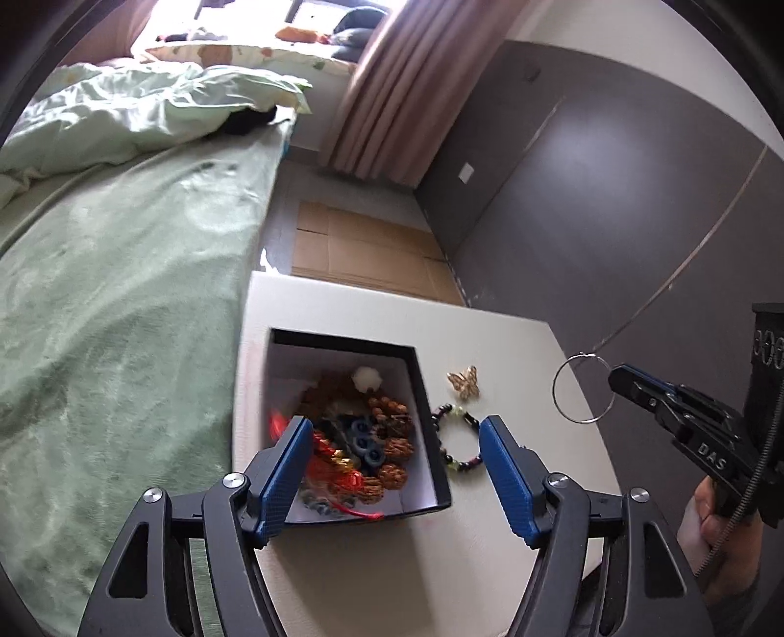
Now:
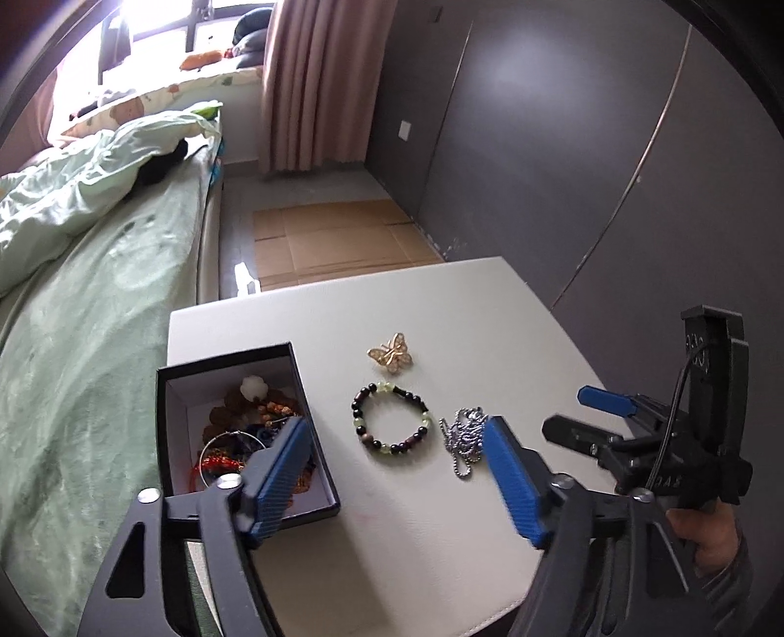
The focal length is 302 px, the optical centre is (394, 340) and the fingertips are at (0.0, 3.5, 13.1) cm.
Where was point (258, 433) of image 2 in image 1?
[353, 424]
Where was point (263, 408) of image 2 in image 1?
[375, 401]
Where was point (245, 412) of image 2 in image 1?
[337, 400]
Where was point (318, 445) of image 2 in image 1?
[423, 448]
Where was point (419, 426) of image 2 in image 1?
[479, 451]
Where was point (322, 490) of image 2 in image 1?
[420, 490]
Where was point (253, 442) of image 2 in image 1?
[348, 431]
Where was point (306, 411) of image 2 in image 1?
[417, 415]
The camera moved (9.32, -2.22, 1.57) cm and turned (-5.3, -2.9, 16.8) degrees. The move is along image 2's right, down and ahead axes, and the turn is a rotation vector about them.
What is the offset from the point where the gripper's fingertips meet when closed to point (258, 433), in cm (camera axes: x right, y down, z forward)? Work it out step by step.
Match in image 1: (353, 424)
Lens distortion: too large to triangulate
Estimated depth ≈ 19.0 cm
Right of the camera ≈ -9.5 cm
Down from the camera ≈ 6.5 cm
Offset = (right, down, depth) - fingertips = (-9.5, 6.5, 19.0) - (0.0, 3.5, 13.1) = (-9.5, 3.0, 5.9) cm
Between the fingers? no
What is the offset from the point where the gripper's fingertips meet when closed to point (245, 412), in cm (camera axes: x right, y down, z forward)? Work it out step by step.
Match in image 1: (337, 400)
Lens distortion: too large to triangulate
Estimated depth ≈ 20.1 cm
Right of the camera ≈ -11.1 cm
Down from the camera ≈ 5.3 cm
Offset = (right, down, depth) - fingertips = (-11.1, 5.3, 20.1) - (0.0, 3.5, 13.1) = (-11.1, 1.8, 7.0) cm
Between the fingers? no
